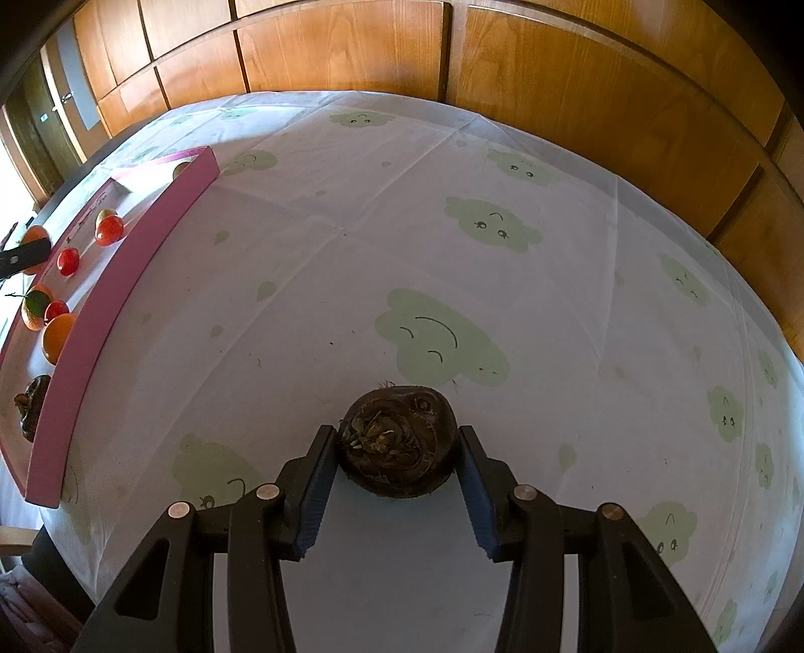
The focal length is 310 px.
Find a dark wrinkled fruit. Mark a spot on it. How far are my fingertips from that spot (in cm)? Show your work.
Where the fingertips would meet: at (398, 435), depth: about 12.9 cm
Dark wrinkled fruit: at (397, 438), depth: about 10.2 cm
Forward = object depth - fingertip depth = 10.2 - 12.9 = -2.7 cm
Right of the fingertips: about 0.0 cm
Down from the fingertips: about -0.7 cm
Total distance = sqrt(forward^2 + right^2 + down^2) = sqrt((-2.7)^2 + 0.0^2 + (-0.7)^2) = 2.8 cm
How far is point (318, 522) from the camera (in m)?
0.082
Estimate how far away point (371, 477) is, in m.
0.101
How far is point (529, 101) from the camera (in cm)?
23.5
